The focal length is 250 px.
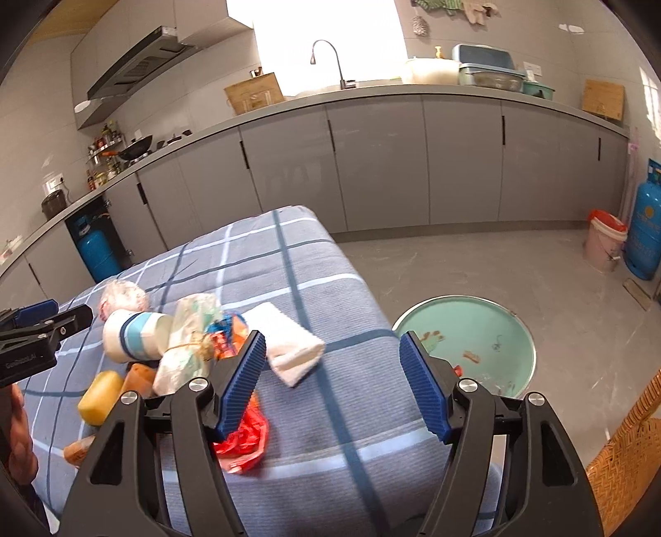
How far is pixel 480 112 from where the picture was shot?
0.84m

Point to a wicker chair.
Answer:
(620, 467)

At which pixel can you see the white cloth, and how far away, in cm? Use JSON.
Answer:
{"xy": [289, 343], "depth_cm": 21.1}

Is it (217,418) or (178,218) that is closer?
(217,418)

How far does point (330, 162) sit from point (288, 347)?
1.05 metres

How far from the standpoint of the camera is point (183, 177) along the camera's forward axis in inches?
46.94

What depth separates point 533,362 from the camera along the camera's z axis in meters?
0.24

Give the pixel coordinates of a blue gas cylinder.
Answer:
[647,231]

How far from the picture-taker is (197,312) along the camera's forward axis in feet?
0.82

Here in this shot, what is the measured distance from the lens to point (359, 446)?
14.4cm

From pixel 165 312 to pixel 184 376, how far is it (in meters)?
0.19

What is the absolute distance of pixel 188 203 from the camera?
1.29 meters

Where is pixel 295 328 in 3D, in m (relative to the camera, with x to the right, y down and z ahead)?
(-0.033, 0.052, 0.227)

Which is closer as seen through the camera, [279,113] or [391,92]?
[391,92]

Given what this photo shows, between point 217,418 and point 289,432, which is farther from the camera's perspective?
point 289,432

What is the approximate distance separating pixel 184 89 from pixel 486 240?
227.8 cm

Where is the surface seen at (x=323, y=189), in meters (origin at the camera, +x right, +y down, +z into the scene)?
(-0.035, -0.389, 1.181)

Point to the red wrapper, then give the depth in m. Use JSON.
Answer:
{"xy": [244, 438], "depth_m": 0.140}

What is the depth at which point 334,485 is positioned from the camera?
4.78 inches

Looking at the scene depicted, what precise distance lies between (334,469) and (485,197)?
132.7 cm

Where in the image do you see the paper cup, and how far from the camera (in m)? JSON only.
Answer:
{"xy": [132, 335], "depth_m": 0.211}

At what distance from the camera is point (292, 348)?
205 millimetres

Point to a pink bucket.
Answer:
[603, 244]
